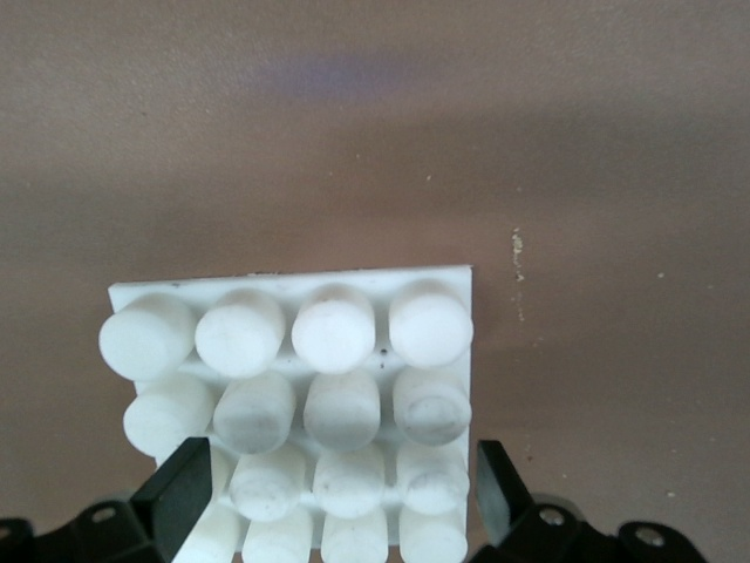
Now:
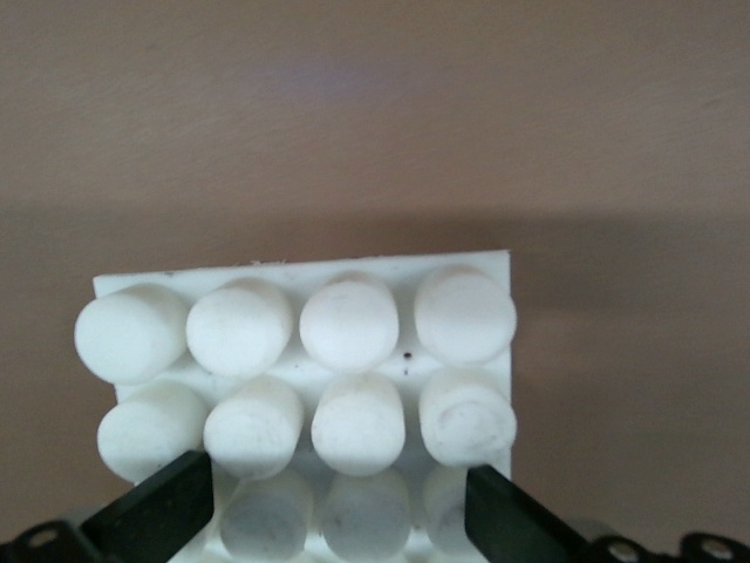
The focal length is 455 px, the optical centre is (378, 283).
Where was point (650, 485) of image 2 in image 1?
[49, 435]
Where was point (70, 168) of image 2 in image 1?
out of view
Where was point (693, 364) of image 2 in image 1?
[27, 330]
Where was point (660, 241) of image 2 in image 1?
out of view
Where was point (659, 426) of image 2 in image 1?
[28, 386]
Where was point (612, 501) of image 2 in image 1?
[24, 452]
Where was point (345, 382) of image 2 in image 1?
moved
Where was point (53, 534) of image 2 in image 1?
on the gripper
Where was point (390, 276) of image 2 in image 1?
moved
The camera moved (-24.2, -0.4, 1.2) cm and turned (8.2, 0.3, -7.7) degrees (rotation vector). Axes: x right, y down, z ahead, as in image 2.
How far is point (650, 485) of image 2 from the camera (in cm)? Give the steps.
Match in image 1: (49, 435)
Lens distortion: small
Without the rotation = (49, 435) rotated by (-8.2, -0.3, 7.7) degrees = (5, 462)
Disparity in x = 5 − 650 = -645 px
Pixels from centre = 5 − 378 = -373 px
Depth = (focal length × move right − pixels from centre × move ahead) ÷ disparity = (455 × (-24.2) − (-373) × 1.2) ÷ (-645) = (-11011 − (-447.6)) ÷ (-645) = -10563.4 ÷ (-645) = 16.4 cm
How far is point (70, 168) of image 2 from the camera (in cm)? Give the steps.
Match in image 1: out of view, so can't triangulate
Depth ≈ 14.5 cm
